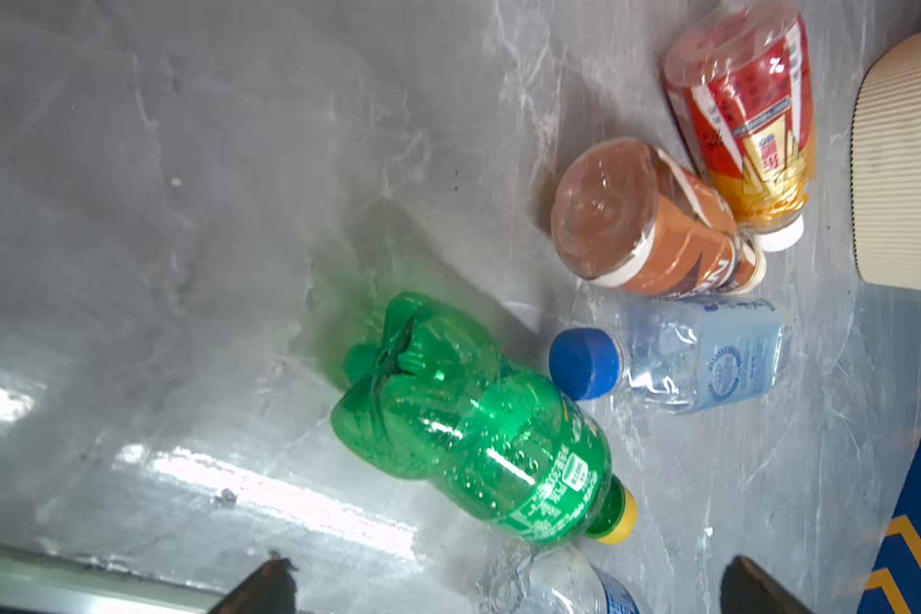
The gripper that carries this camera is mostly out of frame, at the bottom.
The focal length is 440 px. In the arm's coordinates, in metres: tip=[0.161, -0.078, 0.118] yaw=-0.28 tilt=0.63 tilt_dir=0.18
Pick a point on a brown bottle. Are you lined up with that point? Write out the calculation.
Brown bottle: at (645, 233)
Where the gripper would land if lowered straight down: (399, 465)
Offset right in the picture ≈ 0.098 m
Offset up in the picture ≈ 0.069 m
Picture right, in the arm's axes = (cos(yaw), sin(yaw)) = (cos(-0.28), sin(-0.28)) = (0.961, -0.276)
Picture up, in the arm's axes = (-sin(yaw), cos(yaw)) = (0.276, 0.961)
Move = offset right × picture right + offset up × picture up = 0.098 × (0.961, -0.276) + 0.069 × (0.276, 0.961) = (0.113, 0.039) m
Goal = tip + move = (0.161, -0.078) + (0.113, 0.039) = (0.274, -0.039) m
Length of the move = √(0.113² + 0.039²) = 0.120 m
Lined up (within 0.02 m)? 0.120 ≥ 0.02, so no
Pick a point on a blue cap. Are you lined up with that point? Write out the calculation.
Blue cap: at (584, 362)
Where the gripper would land if lowered straight down: (399, 465)
Offset right in the picture ≈ 0.091 m
Offset up in the picture ≈ 0.016 m
Picture right, in the arm's axes = (cos(yaw), sin(yaw)) = (cos(-0.28), sin(-0.28)) = (0.961, -0.276)
Picture up, in the arm's axes = (-sin(yaw), cos(yaw)) = (0.276, 0.961)
Move = offset right × picture right + offset up × picture up = 0.091 × (0.961, -0.276) + 0.016 × (0.276, 0.961) = (0.092, -0.010) m
Goal = tip + move = (0.161, -0.078) + (0.092, -0.010) = (0.253, -0.088) m
Length of the move = √(0.092² + (-0.010)²) = 0.093 m
Lined up (within 0.02 m)? 0.093 ≥ 0.02, so no
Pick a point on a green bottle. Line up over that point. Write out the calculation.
Green bottle: at (452, 417)
Where the gripper would land if lowered straight down: (399, 465)
Offset right in the picture ≈ 0.016 m
Offset up in the picture ≈ 0.014 m
Picture right, in the arm's axes = (cos(yaw), sin(yaw)) = (cos(-0.28), sin(-0.28)) = (0.961, -0.276)
Picture up, in the arm's axes = (-sin(yaw), cos(yaw)) = (0.276, 0.961)
Move = offset right × picture right + offset up × picture up = 0.016 × (0.961, -0.276) + 0.014 × (0.276, 0.961) = (0.019, 0.009) m
Goal = tip + move = (0.161, -0.078) + (0.019, 0.009) = (0.180, -0.069) m
Length of the move = √(0.019² + 0.009²) = 0.021 m
Already lined up (within 0.02 m)? 0.021 ≥ 0.02, so no
